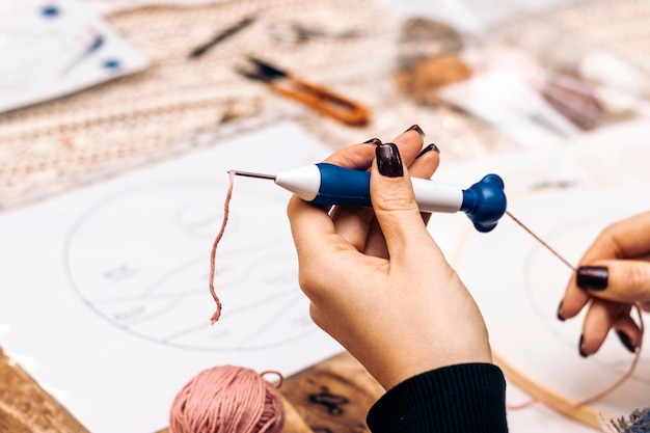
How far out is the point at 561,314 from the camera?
63 cm

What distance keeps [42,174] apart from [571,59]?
2.24ft

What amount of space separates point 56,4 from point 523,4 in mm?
705

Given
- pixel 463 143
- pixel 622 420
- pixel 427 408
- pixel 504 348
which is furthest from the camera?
pixel 463 143

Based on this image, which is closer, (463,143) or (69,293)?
(69,293)

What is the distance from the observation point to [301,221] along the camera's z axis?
479 mm

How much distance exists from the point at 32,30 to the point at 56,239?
38 centimetres

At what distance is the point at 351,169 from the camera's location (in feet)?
1.65

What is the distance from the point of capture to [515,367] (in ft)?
2.02

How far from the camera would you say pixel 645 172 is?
34.4 inches

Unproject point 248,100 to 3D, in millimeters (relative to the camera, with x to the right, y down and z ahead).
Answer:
(-94, -143, 905)

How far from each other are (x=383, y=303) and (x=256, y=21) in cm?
70

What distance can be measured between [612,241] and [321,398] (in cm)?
28

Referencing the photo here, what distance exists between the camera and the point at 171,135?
0.84m

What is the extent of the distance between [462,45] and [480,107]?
12 centimetres

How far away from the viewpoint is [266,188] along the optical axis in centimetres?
78

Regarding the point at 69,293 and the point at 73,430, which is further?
the point at 69,293

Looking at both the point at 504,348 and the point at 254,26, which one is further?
the point at 254,26

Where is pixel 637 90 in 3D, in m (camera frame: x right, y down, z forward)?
(0.41, -0.17, 0.97)

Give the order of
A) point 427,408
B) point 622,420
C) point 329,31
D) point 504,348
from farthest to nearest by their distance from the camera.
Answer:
1. point 329,31
2. point 504,348
3. point 622,420
4. point 427,408

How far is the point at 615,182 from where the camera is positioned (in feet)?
2.83

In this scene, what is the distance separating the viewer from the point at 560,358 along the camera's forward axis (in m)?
0.64

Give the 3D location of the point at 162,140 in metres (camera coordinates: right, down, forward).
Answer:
(-0.18, -0.09, 0.84)
